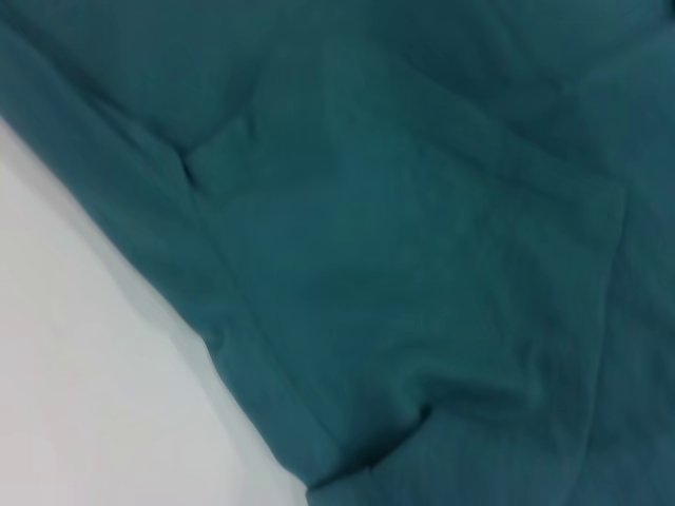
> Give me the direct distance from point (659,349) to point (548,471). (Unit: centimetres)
Around 7.6 cm
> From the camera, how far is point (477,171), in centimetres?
Around 27.4 cm
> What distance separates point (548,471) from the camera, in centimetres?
Around 23.0 cm
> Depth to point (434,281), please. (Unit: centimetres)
Around 25.2 cm
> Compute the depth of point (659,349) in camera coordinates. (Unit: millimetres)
Around 263 mm
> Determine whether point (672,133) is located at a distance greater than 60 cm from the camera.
No
